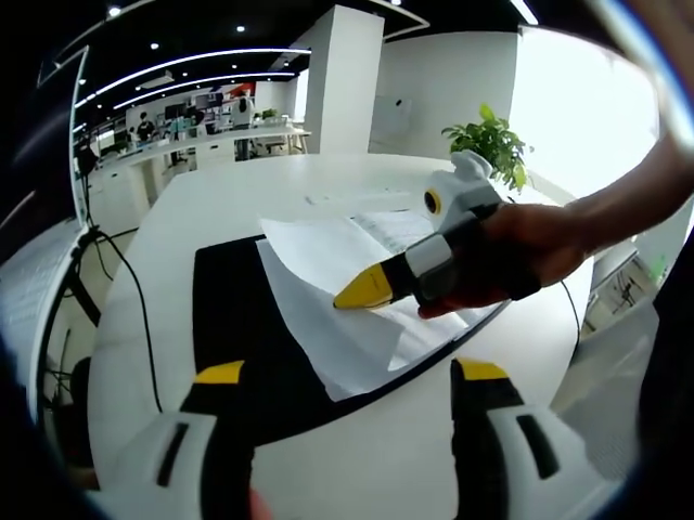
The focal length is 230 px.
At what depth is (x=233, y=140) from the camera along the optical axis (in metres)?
1.81

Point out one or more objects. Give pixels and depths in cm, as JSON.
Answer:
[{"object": "page", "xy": [326, 282], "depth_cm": 29.8}]

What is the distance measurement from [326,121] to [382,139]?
4.091 feet

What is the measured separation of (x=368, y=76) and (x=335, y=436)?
3.30 metres

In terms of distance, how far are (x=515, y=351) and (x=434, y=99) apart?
3.22 metres

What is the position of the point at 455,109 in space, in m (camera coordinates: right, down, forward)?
(1.310, -1.858, 2.163)

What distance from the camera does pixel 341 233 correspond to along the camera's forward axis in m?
0.40

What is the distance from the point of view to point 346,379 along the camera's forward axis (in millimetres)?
193

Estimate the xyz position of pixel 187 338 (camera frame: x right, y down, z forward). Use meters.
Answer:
(-0.186, 0.090, 0.200)

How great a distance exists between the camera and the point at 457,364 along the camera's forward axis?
0.309 feet

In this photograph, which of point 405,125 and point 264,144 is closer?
point 405,125

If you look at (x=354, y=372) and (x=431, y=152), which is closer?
(x=354, y=372)

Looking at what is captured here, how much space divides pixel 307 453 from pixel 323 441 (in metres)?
0.02

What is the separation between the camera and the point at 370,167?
34.10 inches

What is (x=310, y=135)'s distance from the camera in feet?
8.90

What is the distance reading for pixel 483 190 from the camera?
0.17m

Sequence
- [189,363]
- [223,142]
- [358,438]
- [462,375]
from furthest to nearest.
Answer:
1. [223,142]
2. [189,363]
3. [358,438]
4. [462,375]

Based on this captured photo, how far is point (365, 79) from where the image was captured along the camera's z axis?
7.462 feet
